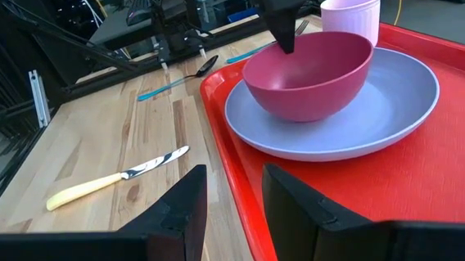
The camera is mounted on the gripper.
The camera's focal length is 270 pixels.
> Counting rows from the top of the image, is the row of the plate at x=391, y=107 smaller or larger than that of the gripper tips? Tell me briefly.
The row number is smaller for the plate at x=391, y=107.
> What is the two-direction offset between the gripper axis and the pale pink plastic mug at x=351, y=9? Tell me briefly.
About 20.5 cm to the right and 8.4 cm up.
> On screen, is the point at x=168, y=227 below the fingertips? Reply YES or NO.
YES.
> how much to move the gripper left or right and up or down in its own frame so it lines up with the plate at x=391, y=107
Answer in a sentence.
The in-plane displacement from the gripper axis to the plate at x=391, y=107 amounts to 21.5 cm to the right and 3.4 cm down.
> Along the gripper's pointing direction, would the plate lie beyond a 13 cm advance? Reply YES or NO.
YES
